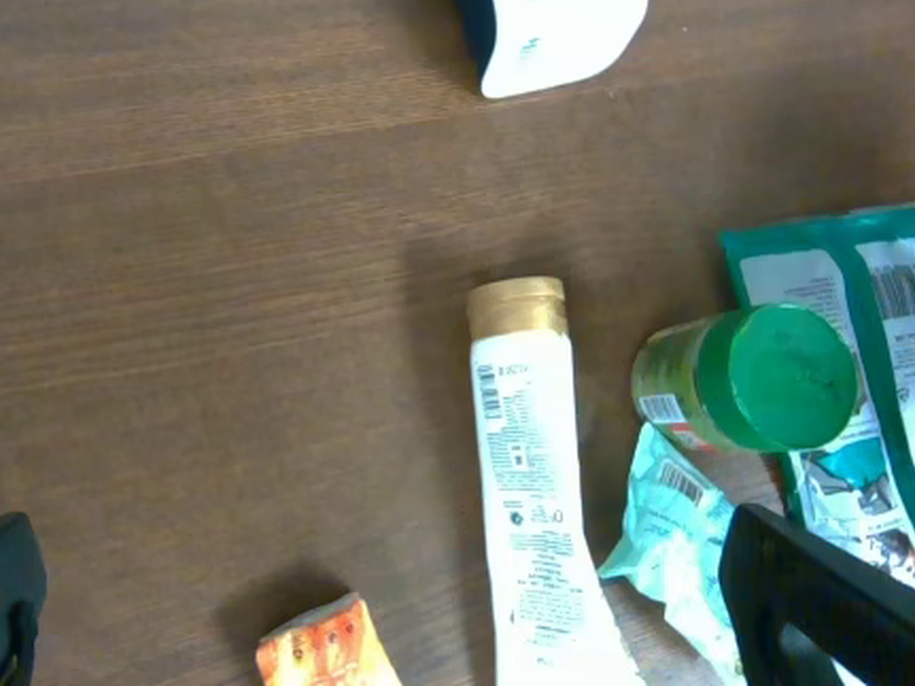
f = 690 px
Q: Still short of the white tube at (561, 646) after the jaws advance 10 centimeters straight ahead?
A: Yes
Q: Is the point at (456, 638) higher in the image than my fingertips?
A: No.
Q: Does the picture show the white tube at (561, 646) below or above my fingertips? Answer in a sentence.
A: The white tube at (561, 646) appears below the fingertips in the picture.
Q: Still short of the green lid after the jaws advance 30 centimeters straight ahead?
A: No
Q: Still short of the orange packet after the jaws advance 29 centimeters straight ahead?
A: No
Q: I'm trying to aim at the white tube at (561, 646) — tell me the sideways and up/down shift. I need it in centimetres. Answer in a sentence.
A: Translate 8 centimeters right and 20 centimeters down.
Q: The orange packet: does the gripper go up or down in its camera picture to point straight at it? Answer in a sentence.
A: The gripper should go down.
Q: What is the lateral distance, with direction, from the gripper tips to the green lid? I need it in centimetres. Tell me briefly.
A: From here, 17 centimeters right.
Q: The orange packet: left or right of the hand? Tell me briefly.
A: Left, as far as I can tell.
